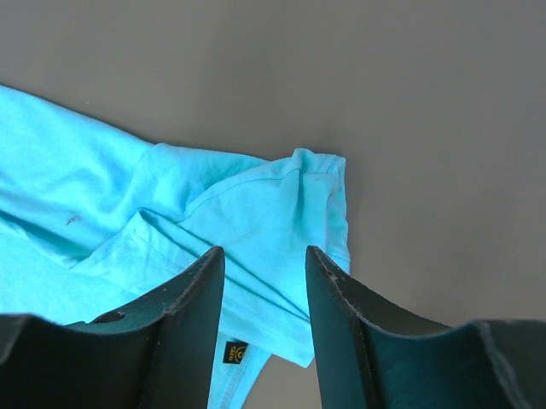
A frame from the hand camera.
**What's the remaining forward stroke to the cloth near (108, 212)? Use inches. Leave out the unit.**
3.0

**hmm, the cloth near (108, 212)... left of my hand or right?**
left

